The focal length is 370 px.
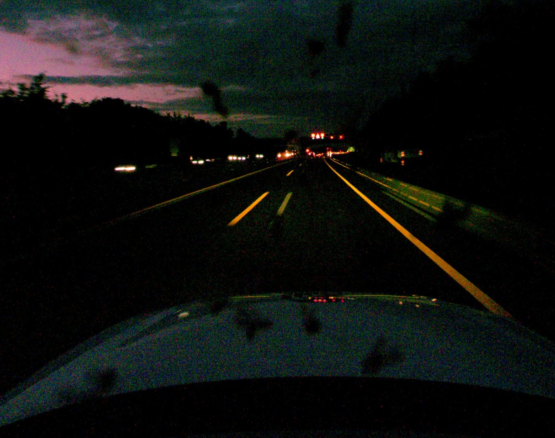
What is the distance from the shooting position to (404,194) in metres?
11.3

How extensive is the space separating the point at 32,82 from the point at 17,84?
2914mm

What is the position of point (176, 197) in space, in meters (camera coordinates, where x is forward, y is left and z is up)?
(13.56, 3.47, 0.81)

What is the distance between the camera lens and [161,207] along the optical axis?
36.8 ft

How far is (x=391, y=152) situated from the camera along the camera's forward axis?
35.5 metres

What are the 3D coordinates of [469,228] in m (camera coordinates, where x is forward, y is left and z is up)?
(6.62, -3.49, -0.18)

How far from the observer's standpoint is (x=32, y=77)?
6311cm

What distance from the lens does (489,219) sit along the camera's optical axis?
5.88m

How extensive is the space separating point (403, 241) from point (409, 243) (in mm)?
113

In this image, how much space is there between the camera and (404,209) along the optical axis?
9446 millimetres

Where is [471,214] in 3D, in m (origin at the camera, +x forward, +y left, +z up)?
(6.64, -3.56, 0.06)

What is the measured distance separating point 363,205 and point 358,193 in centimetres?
310

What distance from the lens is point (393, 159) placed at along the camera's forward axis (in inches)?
1403

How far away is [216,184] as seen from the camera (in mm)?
18559

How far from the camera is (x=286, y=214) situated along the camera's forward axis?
9.44 meters
